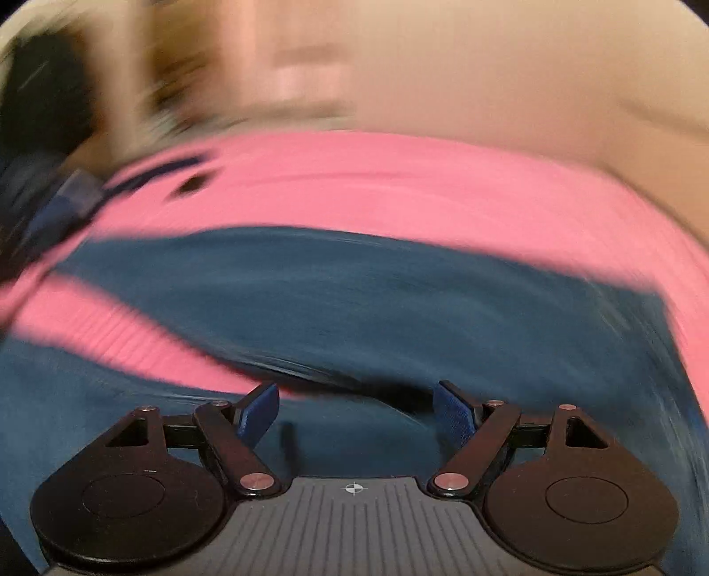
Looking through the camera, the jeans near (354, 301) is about 27.8 centimeters away.
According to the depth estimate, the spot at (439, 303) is 27.7 centimeters from the camera.
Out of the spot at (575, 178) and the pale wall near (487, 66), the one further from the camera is the pale wall near (487, 66).
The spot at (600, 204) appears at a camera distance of 59.8 centimeters.
